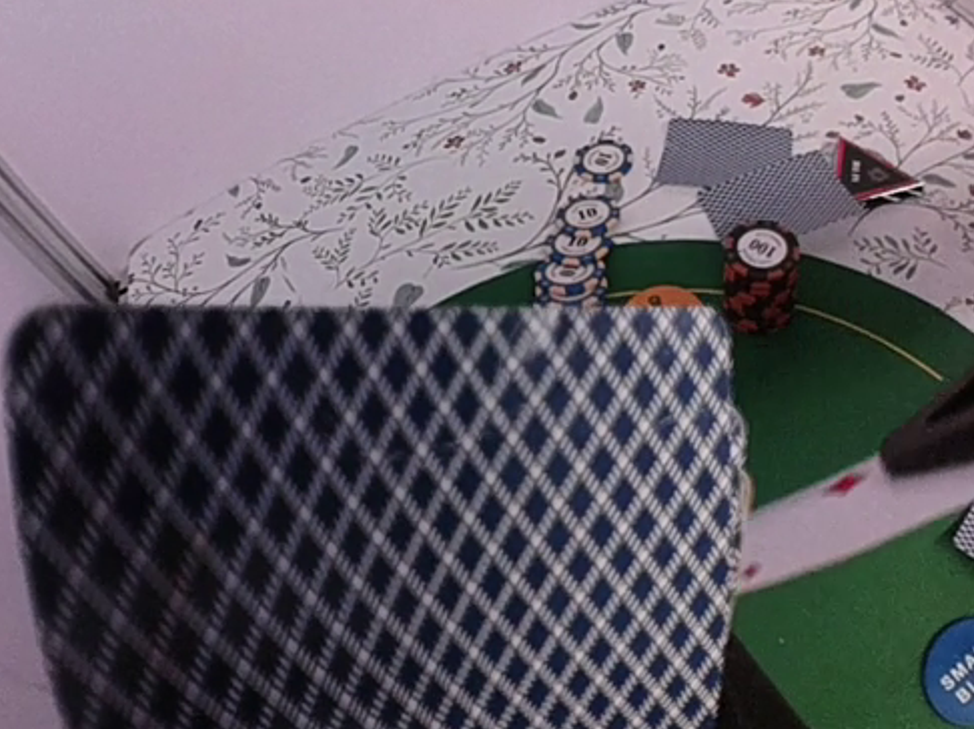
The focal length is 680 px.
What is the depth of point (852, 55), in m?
0.461
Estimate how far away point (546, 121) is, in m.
0.488
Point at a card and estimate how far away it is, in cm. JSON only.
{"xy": [708, 151], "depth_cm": 43.2}
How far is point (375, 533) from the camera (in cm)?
4.6
